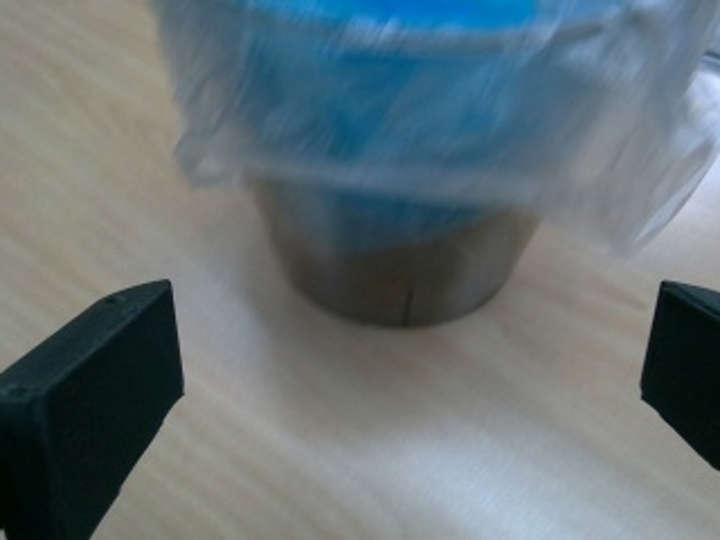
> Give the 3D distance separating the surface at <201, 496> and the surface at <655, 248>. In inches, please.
about 10.1 in
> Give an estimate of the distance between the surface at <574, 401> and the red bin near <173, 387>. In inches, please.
I don't see the red bin anywhere in the frame.
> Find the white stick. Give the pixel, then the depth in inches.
There isn't a white stick in this view.
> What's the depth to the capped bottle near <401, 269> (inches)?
I don't see a capped bottle.
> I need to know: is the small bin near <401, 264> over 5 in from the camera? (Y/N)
Y
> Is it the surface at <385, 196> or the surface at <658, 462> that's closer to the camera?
the surface at <385, 196>
